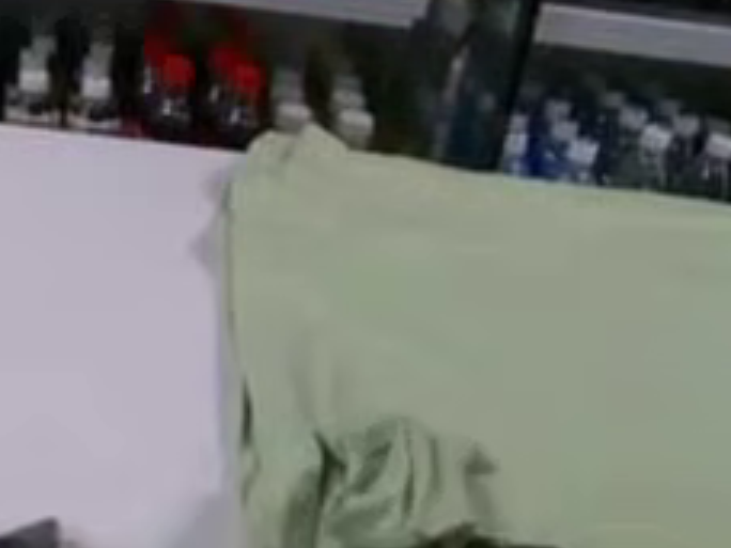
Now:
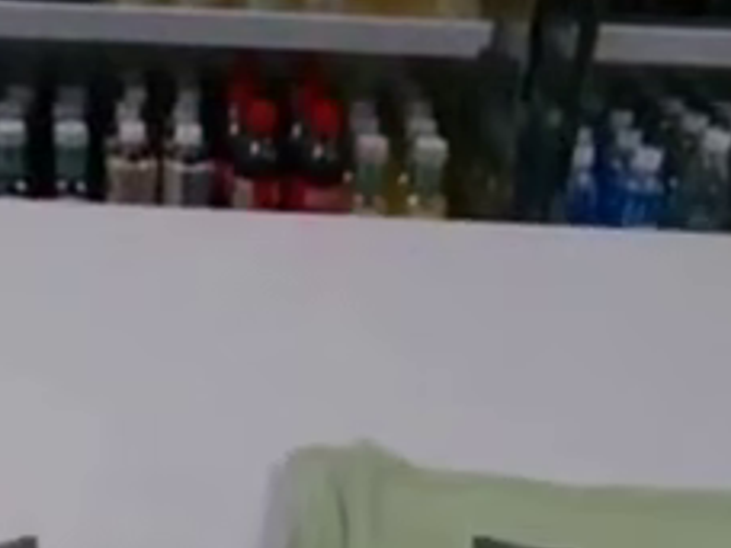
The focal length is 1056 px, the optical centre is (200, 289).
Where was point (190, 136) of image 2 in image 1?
[99, 90]
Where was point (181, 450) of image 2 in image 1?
out of view
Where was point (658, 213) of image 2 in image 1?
hidden
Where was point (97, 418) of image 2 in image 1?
out of view
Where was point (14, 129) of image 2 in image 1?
out of view
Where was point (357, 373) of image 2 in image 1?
[204, 334]
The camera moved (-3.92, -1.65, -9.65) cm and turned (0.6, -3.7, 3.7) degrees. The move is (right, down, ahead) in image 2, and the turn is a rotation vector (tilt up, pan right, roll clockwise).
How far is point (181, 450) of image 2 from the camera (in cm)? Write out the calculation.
In image 1: out of view, so can't triangulate
Depth ≈ 37.2 cm
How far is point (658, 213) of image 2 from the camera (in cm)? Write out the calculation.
In image 1: hidden, so can't triangulate
Depth ≈ 128.7 cm
